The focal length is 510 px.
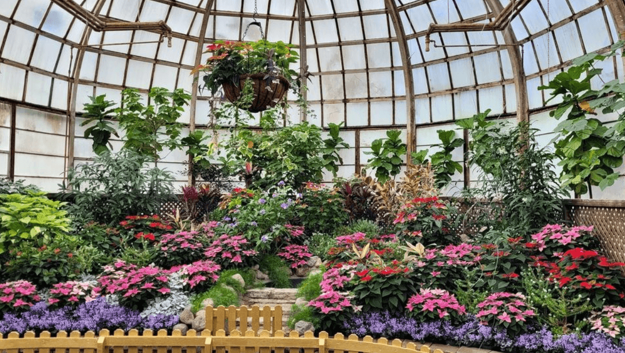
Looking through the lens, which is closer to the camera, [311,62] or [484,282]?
[484,282]

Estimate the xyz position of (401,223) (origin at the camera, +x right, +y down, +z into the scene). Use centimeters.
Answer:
(112, 59, 637)

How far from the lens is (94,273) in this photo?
5943 millimetres

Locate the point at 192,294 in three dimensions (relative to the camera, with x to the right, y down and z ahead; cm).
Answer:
(-124, 123, 526)

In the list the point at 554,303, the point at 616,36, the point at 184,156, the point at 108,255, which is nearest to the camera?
the point at 554,303

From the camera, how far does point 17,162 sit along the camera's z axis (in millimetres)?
8960

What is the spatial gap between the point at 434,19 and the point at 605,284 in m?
7.26

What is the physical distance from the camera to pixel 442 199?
734 centimetres

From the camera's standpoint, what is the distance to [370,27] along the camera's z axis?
1084 cm

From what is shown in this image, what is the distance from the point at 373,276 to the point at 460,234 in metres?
2.22

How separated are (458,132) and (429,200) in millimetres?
4290

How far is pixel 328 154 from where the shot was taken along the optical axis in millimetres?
10316

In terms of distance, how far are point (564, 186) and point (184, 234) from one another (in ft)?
14.1

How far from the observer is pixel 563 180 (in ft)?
16.3

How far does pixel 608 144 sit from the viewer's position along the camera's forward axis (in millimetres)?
3633

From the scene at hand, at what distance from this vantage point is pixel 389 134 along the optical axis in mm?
10490

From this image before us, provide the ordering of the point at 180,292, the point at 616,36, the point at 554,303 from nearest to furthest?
the point at 554,303 → the point at 180,292 → the point at 616,36

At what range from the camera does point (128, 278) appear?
5169 mm

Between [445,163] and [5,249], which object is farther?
[445,163]

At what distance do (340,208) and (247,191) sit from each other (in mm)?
1442

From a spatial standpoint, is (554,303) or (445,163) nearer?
(554,303)

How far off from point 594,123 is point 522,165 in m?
1.18

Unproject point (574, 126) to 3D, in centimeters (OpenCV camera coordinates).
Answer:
(196, -38, 374)
